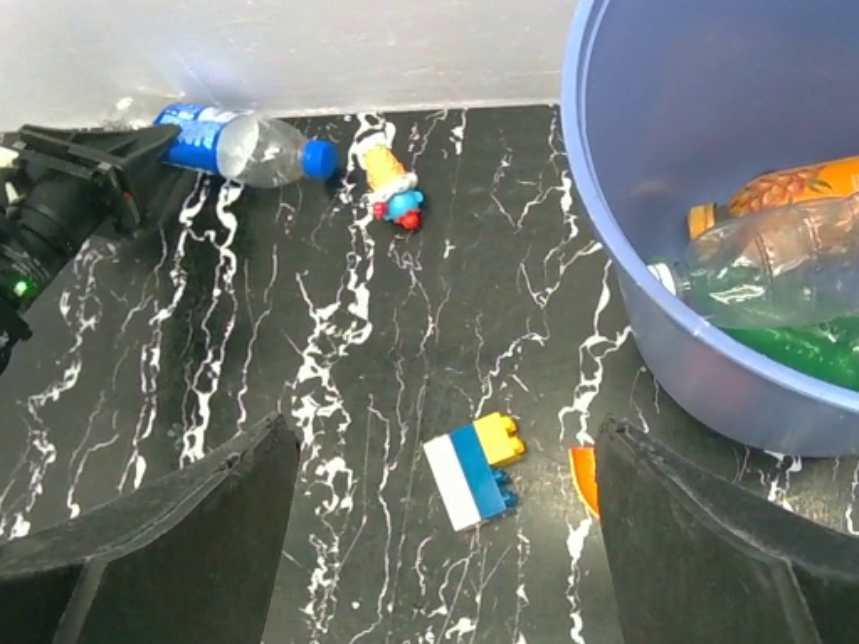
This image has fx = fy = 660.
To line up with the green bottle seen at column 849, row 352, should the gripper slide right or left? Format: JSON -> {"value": "right"}
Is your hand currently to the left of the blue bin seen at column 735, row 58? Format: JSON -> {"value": true}
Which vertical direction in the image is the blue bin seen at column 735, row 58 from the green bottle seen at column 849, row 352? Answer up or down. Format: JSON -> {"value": "up"}
